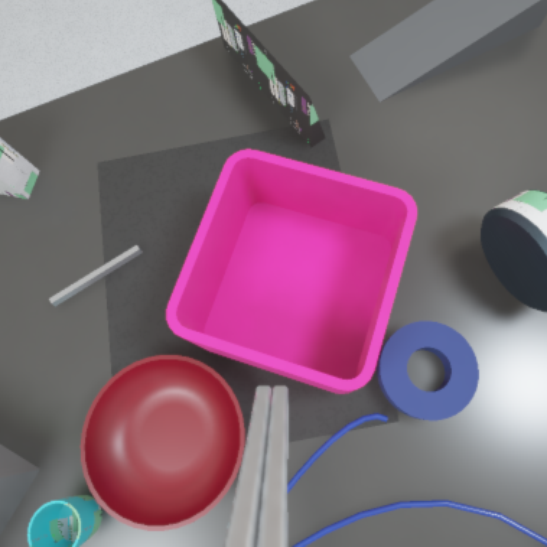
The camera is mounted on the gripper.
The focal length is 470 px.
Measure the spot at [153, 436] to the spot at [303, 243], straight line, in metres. 0.19m
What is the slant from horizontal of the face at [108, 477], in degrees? 47 degrees
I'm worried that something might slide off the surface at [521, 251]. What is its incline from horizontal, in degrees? 90 degrees
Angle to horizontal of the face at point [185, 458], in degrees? 0 degrees
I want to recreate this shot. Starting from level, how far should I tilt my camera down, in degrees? 73 degrees
